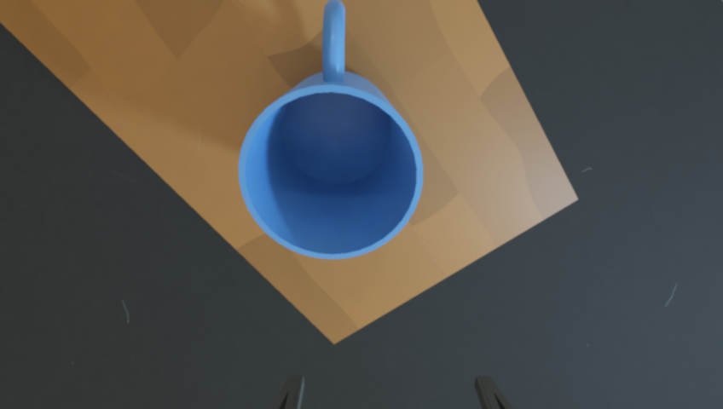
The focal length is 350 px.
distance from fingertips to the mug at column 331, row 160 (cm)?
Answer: 17.5cm
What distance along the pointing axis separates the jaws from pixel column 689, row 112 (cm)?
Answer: 18.3cm
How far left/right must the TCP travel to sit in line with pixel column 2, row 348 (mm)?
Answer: left 349mm
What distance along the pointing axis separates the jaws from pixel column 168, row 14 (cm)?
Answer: 16.4cm
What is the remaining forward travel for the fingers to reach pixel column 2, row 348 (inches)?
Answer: 6.4in
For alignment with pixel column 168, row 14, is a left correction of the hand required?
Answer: yes
